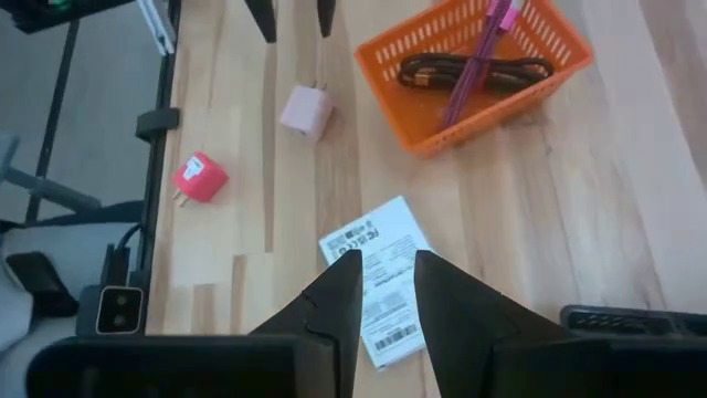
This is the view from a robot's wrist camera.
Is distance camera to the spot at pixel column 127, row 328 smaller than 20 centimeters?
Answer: No
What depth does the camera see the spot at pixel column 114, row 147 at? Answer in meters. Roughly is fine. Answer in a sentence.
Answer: Seen from the camera, the spot at pixel column 114, row 147 lies at a depth of 1.54 meters.
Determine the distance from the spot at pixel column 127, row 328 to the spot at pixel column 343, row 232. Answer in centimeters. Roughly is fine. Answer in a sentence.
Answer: The direct distance between the spot at pixel column 127, row 328 and the spot at pixel column 343, row 232 works out to 23 centimeters.
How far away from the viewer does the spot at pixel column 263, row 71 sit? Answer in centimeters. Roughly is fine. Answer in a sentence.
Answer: The estimated depth of the spot at pixel column 263, row 71 from the camera is 41 centimeters.
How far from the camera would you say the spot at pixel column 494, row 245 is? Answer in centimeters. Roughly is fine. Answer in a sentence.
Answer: The spot at pixel column 494, row 245 appears at a camera distance of 30 centimeters.
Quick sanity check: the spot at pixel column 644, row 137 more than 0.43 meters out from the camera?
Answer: No
